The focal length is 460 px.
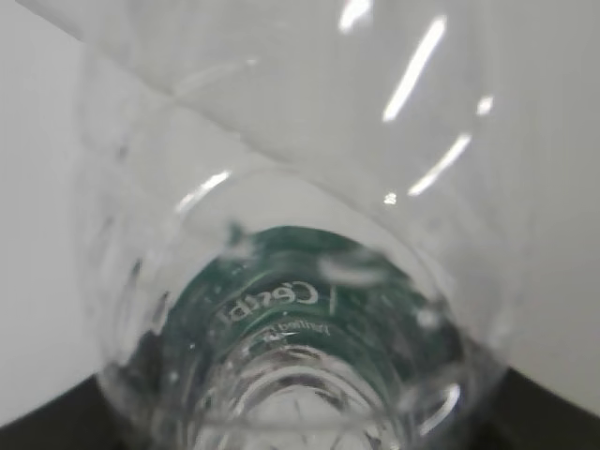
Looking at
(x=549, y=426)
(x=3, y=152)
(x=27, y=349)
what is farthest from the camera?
(x=3, y=152)

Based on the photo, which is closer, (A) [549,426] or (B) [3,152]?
(A) [549,426]

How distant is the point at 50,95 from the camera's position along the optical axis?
1.456 ft

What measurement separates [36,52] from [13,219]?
0.22m

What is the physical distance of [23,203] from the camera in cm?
35.3

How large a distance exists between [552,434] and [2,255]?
0.35 metres

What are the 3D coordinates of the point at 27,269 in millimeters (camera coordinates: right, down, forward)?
(-190, 42, 321)

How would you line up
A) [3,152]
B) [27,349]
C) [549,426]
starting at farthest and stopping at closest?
[3,152] → [27,349] → [549,426]

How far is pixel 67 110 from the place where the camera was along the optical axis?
442 millimetres

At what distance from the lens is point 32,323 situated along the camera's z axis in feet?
0.98

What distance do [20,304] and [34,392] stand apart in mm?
60

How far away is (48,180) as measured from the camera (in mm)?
378

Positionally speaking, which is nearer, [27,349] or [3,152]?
[27,349]

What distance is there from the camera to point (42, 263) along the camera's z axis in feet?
1.08

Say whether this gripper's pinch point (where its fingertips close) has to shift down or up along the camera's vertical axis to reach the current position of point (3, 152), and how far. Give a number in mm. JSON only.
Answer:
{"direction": "up", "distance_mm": 70}

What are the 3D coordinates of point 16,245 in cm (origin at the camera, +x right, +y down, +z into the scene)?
(-20.2, 2.6, 32.8)

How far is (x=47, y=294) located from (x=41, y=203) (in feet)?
0.27

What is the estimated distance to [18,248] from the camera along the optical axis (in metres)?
0.33

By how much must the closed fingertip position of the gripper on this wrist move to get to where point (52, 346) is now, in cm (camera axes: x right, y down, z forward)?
(-15.8, 6.3, 17.5)

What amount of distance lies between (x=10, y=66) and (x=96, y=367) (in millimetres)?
312

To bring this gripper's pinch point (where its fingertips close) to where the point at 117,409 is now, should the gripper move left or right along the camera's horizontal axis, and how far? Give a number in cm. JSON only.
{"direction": "left", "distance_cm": 2.6}

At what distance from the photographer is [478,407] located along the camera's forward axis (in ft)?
0.24

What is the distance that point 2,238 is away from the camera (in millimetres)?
326

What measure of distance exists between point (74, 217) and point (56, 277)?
0.174 ft

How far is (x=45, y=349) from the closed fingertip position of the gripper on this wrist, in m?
0.24

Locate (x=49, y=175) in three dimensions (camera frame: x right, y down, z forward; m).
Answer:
(-0.208, -0.027, 0.382)
